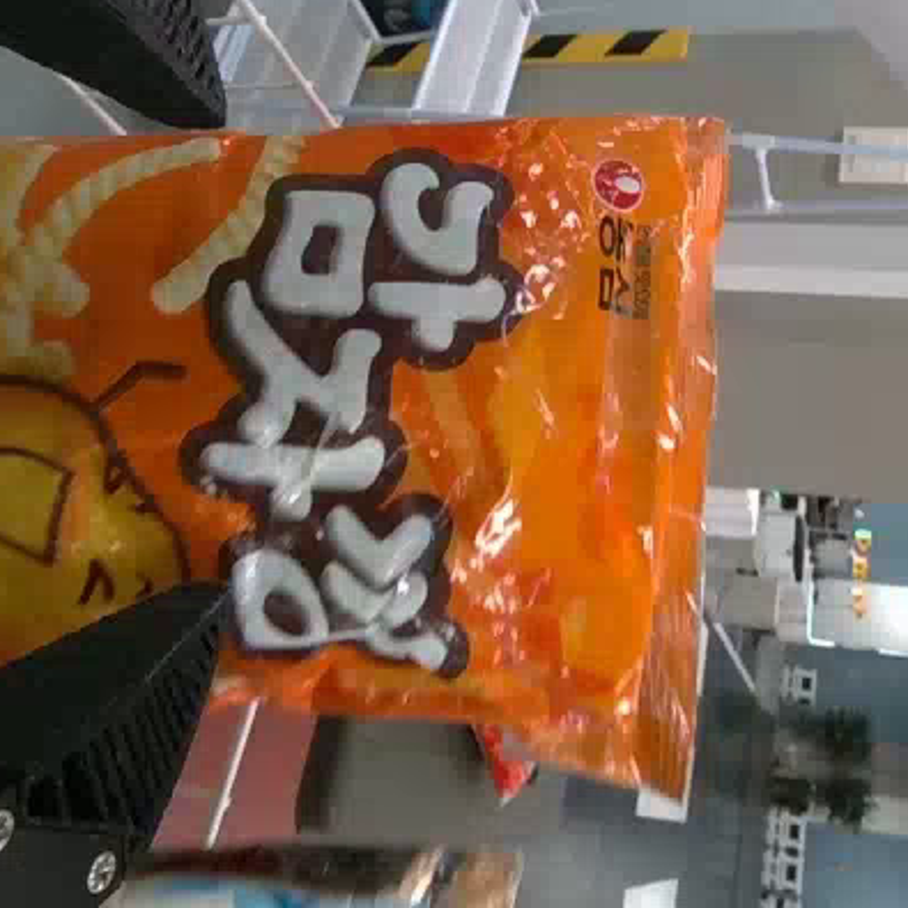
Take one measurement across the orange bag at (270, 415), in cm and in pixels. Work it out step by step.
Real size ≈ 13.1 cm
Edges: (257, 695), (284, 140)
Size in the image = √((284 − 257)² + (695 − 140)²) = 556 px
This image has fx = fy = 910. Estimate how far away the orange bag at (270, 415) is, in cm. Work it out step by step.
Distance from the camera = focal length × real size ÷ size in the image = 910 × 13.1 ÷ 556 = 21.4 cm
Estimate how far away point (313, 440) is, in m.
0.20
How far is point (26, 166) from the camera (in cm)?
21.3
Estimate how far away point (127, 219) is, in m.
0.21
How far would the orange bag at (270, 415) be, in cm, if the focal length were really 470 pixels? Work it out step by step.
Distance from the camera = focal length × real size ÷ size in the image = 470 × 13.1 ÷ 556 = 11.1 cm
